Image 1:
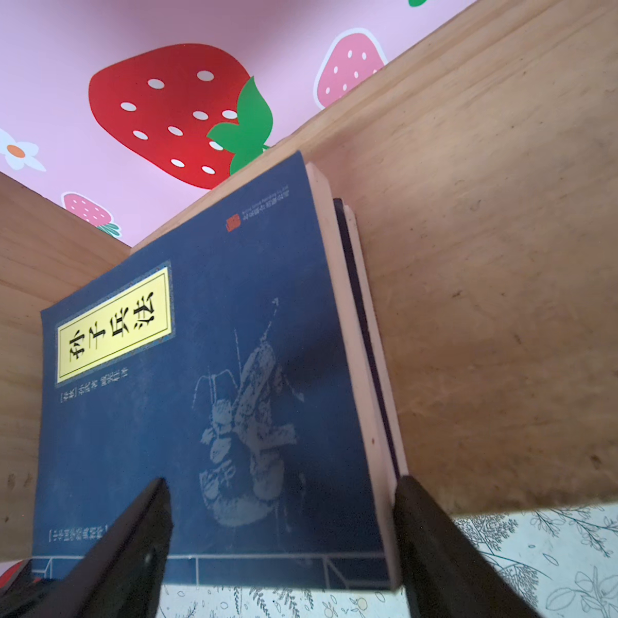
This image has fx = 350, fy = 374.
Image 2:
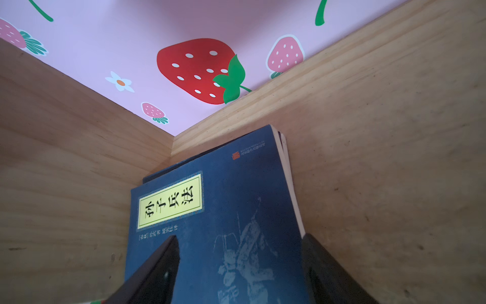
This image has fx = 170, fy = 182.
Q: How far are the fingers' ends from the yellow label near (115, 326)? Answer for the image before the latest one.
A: 12.2 cm.
